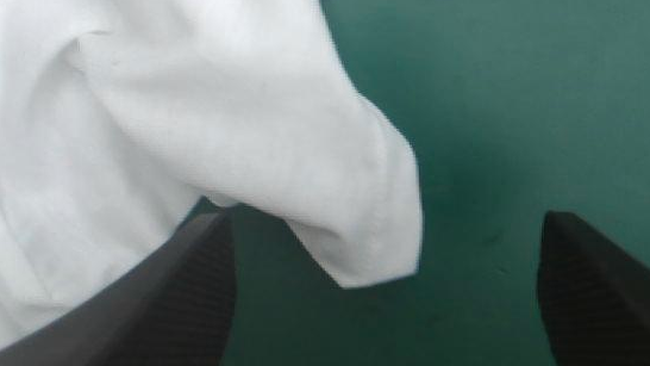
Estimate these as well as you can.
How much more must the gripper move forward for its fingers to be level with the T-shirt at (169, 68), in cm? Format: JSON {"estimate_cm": 6.1}
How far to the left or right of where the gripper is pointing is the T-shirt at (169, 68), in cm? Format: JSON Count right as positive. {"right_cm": -6.2}
